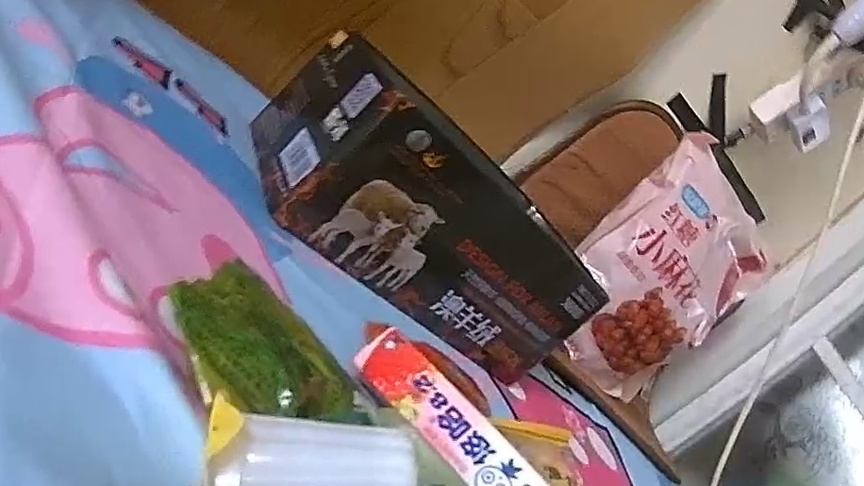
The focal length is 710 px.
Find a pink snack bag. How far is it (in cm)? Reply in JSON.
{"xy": [679, 257], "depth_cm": 54.8}
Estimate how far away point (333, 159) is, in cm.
30.5
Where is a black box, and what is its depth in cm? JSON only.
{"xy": [374, 179], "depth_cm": 31.1}
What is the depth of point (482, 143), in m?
0.569
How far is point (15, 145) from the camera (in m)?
0.194
